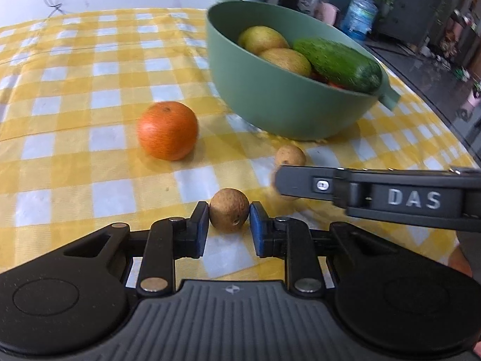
Prompt: width of the orange at (168, 131)? Measure in millimeters.
Response: 46 millimeters

Prompt: What is the depth value of the yellow checked tablecloth at (55, 108)? Measure in millimeters.
Response: 208 millimeters

Prompt: farther from camera: the small brown longan at (230, 210) or the orange at (168, 131)?
Response: the orange

